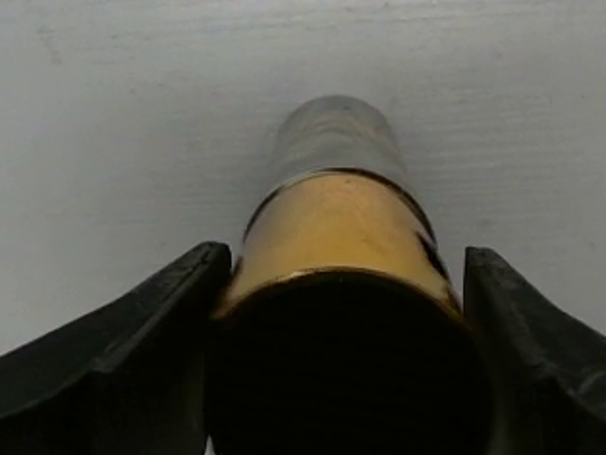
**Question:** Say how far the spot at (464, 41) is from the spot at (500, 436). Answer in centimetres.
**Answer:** 18.1 cm

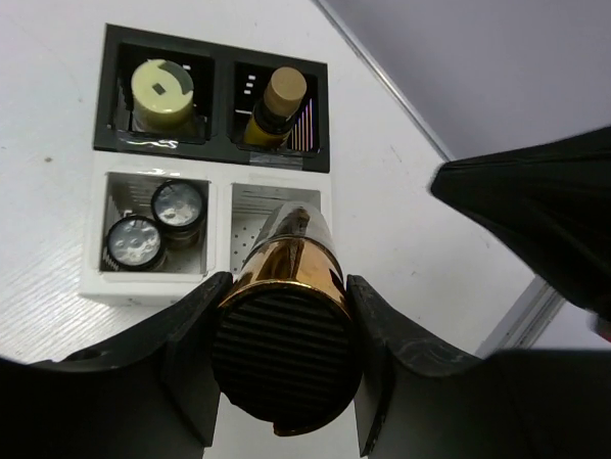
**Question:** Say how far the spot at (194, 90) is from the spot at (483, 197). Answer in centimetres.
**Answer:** 28.5 cm

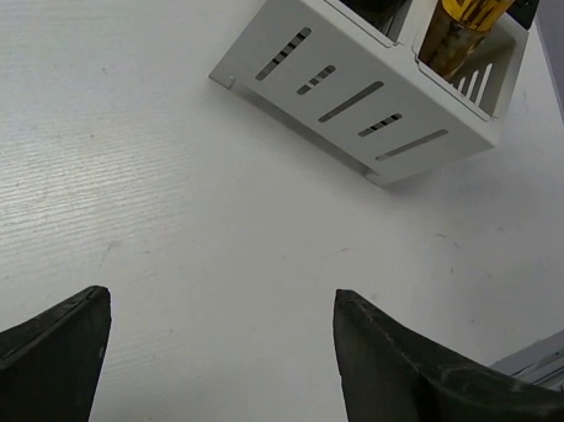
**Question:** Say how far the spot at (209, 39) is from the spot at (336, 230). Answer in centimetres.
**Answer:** 19.8 cm

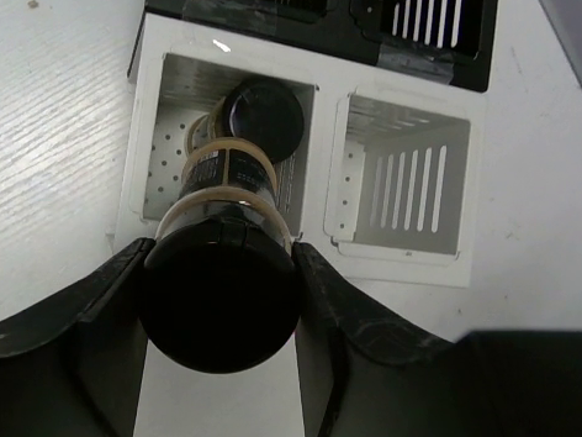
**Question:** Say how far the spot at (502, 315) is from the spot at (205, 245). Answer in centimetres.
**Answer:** 40.6 cm

